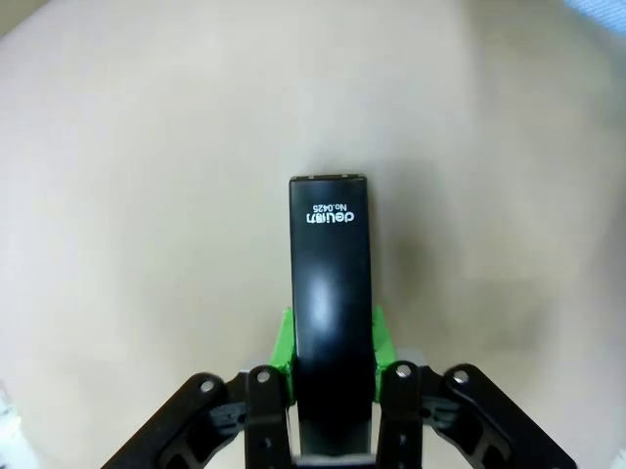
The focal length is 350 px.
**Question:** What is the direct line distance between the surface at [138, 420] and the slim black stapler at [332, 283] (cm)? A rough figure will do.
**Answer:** 21 cm.

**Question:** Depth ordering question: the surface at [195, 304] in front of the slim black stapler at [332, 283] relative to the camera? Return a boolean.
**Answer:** False

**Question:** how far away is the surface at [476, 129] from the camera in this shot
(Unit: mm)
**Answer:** 148 mm.

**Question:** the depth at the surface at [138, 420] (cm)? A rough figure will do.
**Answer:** 22 cm.

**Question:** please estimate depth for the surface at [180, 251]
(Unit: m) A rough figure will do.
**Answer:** 0.18 m.

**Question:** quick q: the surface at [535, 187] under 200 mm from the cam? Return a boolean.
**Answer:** True

